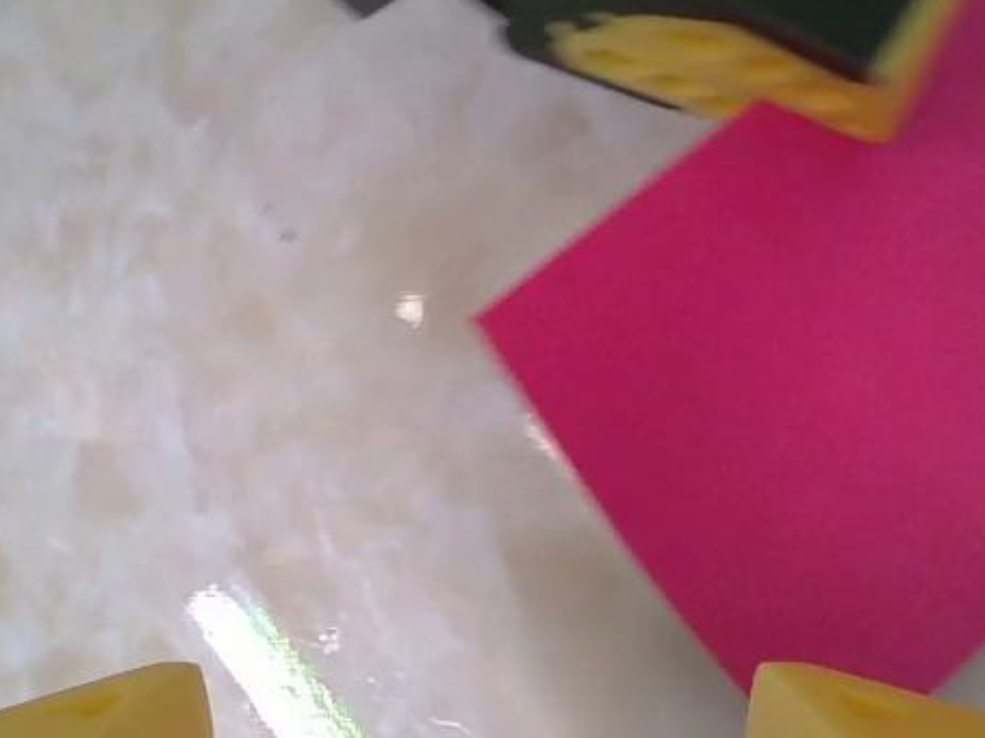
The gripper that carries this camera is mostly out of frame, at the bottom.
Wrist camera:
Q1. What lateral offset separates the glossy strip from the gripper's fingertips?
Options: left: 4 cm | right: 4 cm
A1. left: 4 cm

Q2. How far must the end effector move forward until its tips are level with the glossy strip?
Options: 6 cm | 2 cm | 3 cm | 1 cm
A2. 6 cm

